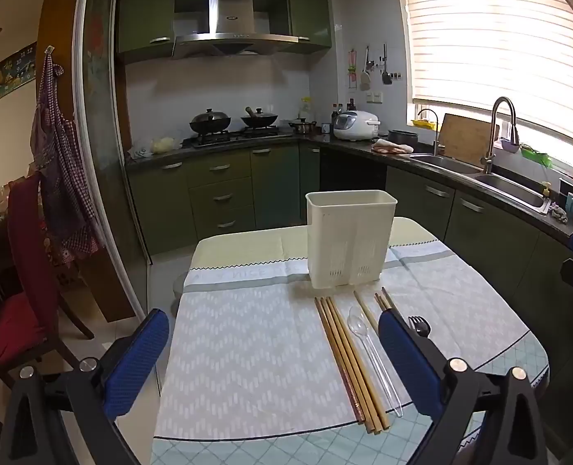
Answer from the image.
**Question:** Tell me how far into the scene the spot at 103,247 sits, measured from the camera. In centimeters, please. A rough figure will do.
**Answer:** 100

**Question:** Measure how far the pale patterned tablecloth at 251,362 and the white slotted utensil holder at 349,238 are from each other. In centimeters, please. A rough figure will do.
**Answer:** 24

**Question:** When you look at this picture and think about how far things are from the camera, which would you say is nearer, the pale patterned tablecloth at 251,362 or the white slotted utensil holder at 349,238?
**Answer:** pale patterned tablecloth

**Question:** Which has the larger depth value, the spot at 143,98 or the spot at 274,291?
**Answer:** spot at 143,98

